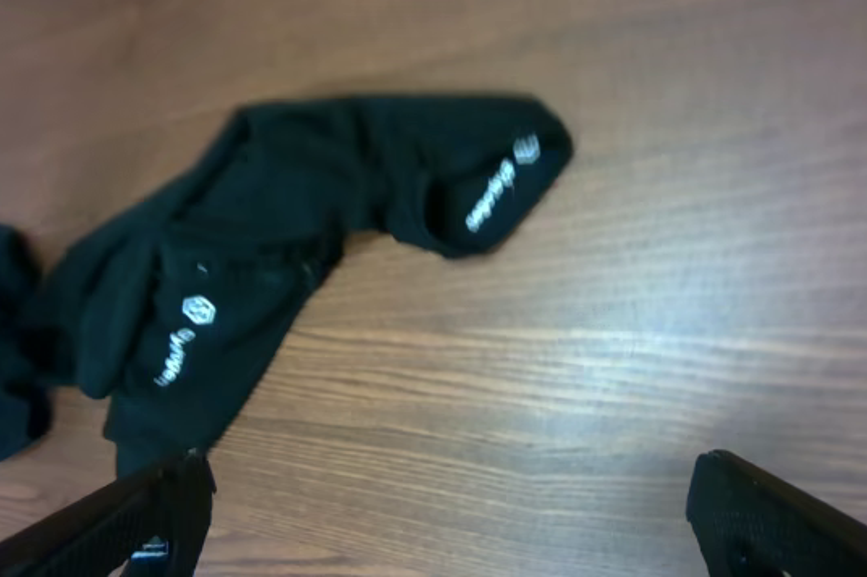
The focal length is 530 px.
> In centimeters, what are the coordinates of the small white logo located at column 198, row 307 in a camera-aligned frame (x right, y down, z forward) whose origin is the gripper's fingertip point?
(-19.6, -1.6, 31.3)
